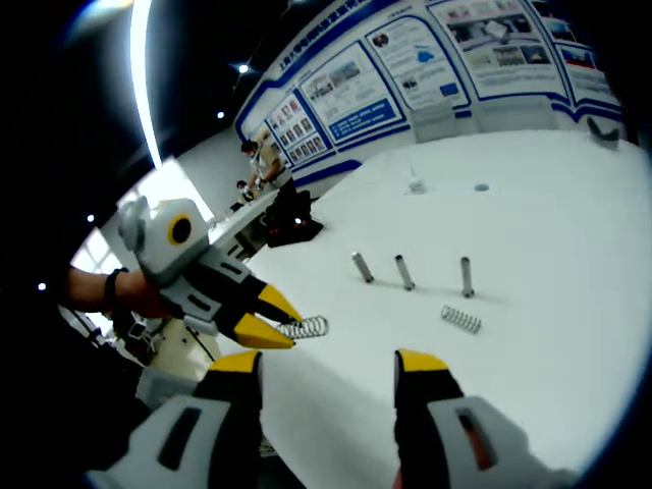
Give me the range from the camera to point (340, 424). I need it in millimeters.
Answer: About 175 millimeters from the camera.
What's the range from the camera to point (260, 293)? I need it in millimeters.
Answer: I'd say 180 millimeters.
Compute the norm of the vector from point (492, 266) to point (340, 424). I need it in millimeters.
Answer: I get 273 millimeters.
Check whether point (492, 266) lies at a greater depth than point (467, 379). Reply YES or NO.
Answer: YES.
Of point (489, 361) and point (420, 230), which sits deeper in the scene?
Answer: I'd go with point (420, 230).
